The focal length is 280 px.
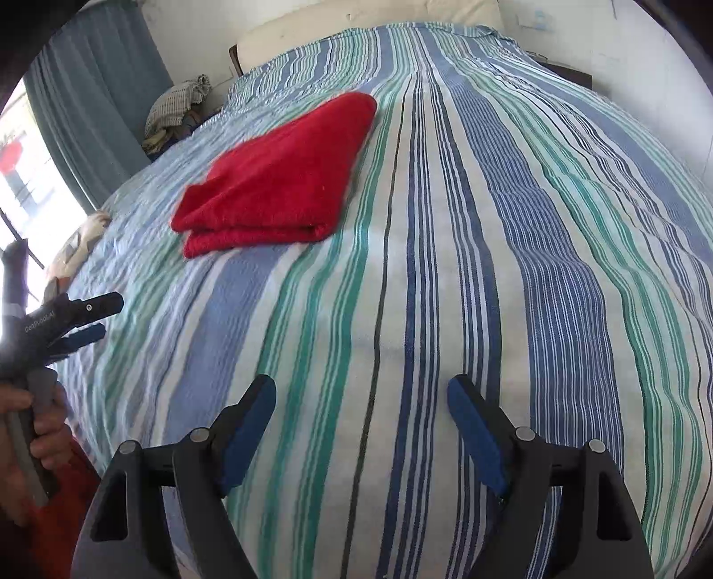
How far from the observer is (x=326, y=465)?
10.4cm

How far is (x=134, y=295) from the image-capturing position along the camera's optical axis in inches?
9.20

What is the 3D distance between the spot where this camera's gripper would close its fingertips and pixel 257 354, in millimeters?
61

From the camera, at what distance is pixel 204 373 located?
0.483 ft

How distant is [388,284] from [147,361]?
198 mm

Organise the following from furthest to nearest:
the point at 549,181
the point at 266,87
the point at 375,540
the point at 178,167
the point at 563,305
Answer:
the point at 266,87
the point at 178,167
the point at 549,181
the point at 563,305
the point at 375,540

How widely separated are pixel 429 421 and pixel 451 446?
0.048 feet

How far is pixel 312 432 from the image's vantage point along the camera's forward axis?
0.114 metres

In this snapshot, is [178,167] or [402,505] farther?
[178,167]

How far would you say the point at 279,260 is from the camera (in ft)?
0.607

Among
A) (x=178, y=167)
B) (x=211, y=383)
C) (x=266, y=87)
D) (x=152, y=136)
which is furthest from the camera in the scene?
(x=152, y=136)

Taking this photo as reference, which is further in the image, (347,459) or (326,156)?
(326,156)

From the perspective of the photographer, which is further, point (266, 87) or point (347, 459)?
point (266, 87)

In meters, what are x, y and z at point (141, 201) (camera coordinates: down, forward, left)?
(-0.255, 0.479, 0.536)

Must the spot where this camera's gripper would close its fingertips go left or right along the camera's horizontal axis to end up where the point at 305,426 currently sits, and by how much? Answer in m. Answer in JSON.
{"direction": "left", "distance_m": 0.026}

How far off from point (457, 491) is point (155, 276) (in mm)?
322

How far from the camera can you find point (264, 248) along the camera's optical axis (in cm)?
20.0

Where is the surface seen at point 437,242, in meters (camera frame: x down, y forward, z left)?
(-0.037, 0.157, -0.047)

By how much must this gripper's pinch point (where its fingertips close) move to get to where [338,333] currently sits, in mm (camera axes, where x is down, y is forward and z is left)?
(-22, 10, 12)

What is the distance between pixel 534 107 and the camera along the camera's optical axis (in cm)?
24.7

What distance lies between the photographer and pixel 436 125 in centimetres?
25.2

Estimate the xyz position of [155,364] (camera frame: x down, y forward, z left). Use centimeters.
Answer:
(4.6, 16.5, 15.8)

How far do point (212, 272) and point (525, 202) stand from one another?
0.247m

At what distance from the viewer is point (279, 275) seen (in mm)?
175

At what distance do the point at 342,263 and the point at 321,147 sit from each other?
124mm

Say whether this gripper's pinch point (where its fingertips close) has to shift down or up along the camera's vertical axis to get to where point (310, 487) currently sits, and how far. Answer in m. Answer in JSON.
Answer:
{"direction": "down", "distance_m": 0.043}

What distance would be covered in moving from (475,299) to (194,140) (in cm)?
120.3
